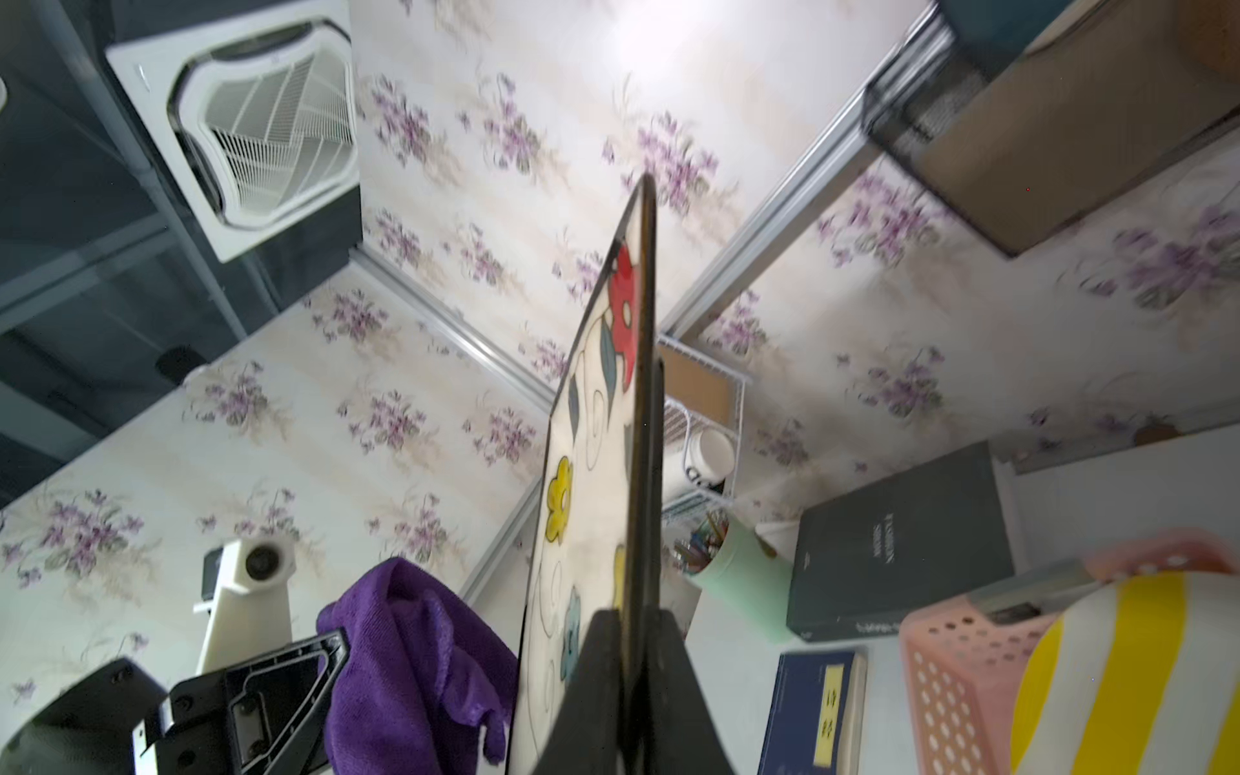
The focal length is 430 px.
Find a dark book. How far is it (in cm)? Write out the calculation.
Location: (906, 542)
Edges: (789, 595), (1013, 506)
Span in the image = √((1013 - 789)² + (595 - 506)²) = 241 px
Actual span ≈ 27.7 cm
Depth = focal length × actual span / span in the image = 430 × 27.7 / 241 = 49.4 cm
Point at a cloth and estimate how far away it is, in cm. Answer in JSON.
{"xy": [428, 676], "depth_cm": 24.6}
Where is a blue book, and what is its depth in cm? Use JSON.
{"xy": [811, 744], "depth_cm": 47.8}
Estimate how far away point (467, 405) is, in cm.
86.6
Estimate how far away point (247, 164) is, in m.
1.80
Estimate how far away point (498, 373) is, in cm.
90.6
